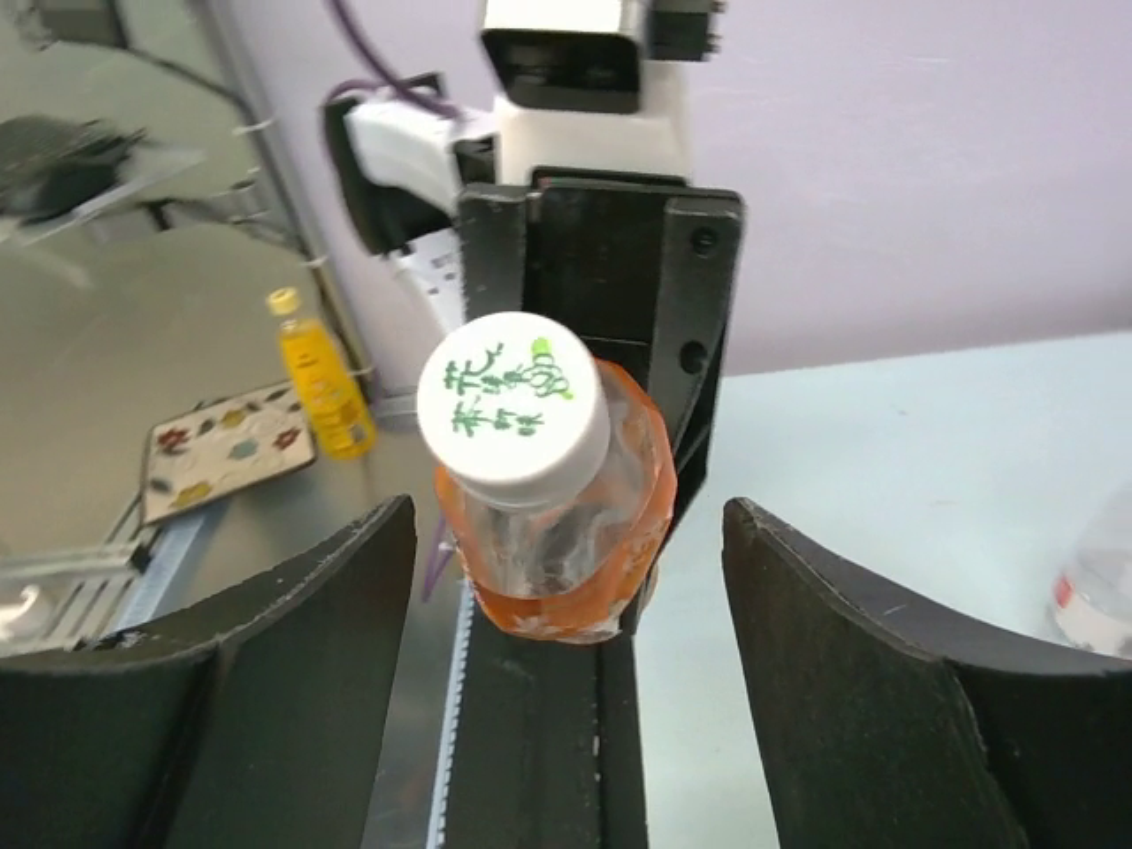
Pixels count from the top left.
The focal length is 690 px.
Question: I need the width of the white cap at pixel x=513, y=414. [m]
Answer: About 0.029 m, judging by the image.

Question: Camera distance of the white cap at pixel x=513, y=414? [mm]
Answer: Somewhere near 108 mm.

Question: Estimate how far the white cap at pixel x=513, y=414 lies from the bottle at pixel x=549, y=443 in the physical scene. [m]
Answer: Roughly 0.007 m in a straight line.

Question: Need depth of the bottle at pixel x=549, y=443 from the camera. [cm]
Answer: It's about 10.6 cm away.

